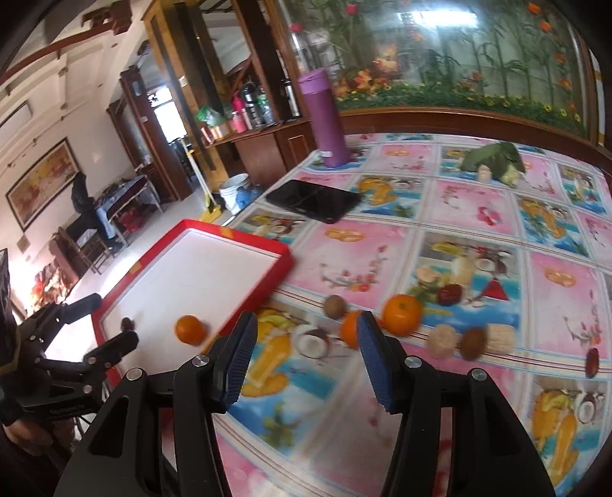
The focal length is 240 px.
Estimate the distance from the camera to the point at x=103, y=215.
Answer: Approx. 243.0 cm.
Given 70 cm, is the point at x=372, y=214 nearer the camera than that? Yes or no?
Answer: Yes.
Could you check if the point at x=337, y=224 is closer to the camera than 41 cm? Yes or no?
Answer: Yes.
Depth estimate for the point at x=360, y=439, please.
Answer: Approx. 12.7 cm.
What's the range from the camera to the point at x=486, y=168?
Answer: Approx. 30.1 cm.
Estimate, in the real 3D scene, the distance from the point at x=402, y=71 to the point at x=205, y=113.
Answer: Approx. 151.0 cm.
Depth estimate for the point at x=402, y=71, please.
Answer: Approx. 88.7 cm.
